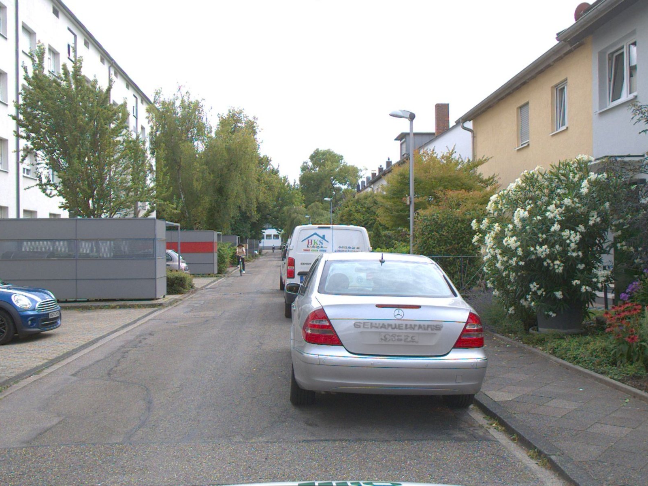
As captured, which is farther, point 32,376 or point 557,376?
point 32,376

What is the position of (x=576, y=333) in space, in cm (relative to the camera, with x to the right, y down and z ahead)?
(369, 126, 962)

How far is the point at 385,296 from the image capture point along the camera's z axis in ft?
18.6

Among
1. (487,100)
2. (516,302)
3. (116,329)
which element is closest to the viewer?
(516,302)

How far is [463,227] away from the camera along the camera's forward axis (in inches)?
598

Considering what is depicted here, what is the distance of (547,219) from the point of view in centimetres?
957

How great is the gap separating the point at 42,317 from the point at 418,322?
8347 millimetres

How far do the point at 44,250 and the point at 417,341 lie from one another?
1580 centimetres

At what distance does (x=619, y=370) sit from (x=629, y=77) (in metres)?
8.90

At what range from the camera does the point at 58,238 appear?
1860 cm

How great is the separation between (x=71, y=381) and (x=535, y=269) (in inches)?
264

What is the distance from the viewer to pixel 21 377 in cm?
785

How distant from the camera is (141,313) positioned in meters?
16.1

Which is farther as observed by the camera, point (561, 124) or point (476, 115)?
point (476, 115)

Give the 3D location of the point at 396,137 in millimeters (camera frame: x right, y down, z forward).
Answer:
(5149, -7100, 46395)

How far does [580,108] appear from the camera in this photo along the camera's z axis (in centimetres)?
1581

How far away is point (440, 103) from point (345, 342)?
35.5 meters

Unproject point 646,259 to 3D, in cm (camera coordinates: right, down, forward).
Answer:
(386, 18, 787)

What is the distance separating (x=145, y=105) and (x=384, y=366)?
184 feet

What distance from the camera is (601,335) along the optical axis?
8340 millimetres

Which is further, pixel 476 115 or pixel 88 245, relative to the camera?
pixel 476 115

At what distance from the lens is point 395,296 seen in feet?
18.5

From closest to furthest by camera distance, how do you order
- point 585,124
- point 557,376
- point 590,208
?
point 557,376 → point 590,208 → point 585,124
